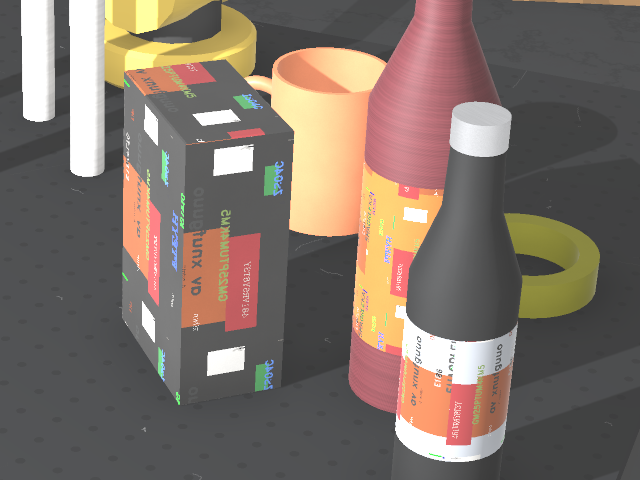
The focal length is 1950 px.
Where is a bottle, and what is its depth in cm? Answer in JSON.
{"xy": [461, 315], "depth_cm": 100.6}
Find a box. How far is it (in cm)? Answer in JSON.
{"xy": [205, 228], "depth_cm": 110.6}
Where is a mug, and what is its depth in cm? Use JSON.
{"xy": [324, 132], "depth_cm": 132.1}
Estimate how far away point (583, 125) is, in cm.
155.0
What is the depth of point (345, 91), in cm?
139.3
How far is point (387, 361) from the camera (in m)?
1.15
